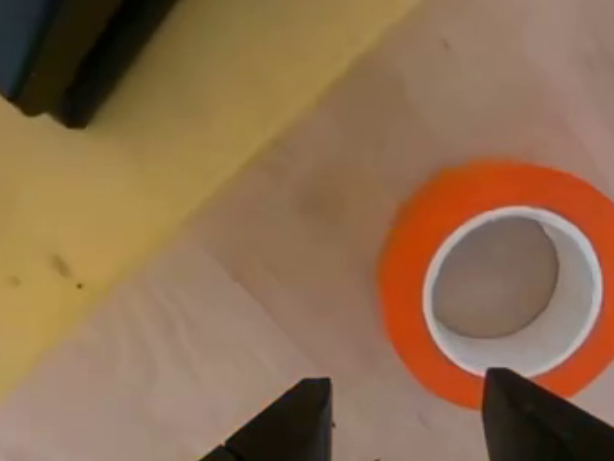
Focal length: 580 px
### Considering only down and up in the image, which one brings the gripper closer to the orange tape?
up

### Answer left or right: which side of the orange tape is the hand on in the photo?
left

